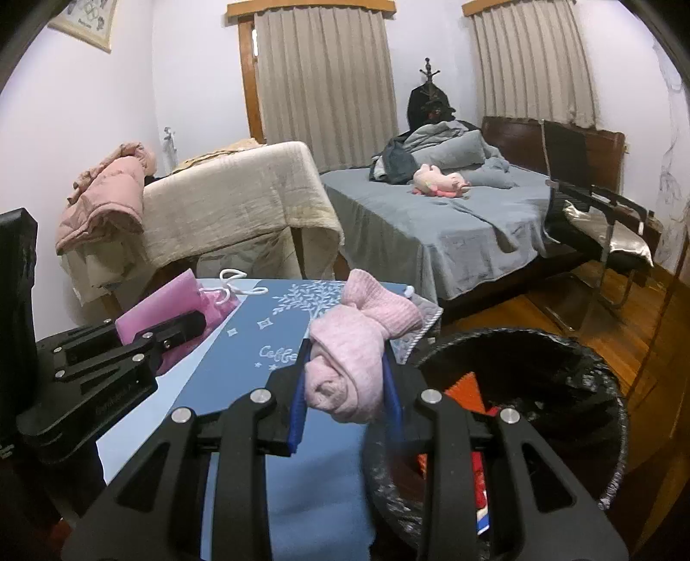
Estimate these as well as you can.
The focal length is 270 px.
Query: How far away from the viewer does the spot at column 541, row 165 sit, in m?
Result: 1.848 metres
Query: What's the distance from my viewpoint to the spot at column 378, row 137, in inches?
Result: 102.2 inches
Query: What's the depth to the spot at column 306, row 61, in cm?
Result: 195.4 centimetres
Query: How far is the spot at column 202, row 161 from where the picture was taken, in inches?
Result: 31.0 inches
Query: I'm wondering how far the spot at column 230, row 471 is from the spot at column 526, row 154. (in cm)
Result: 300.5 centimetres
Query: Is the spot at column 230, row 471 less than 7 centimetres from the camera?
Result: yes
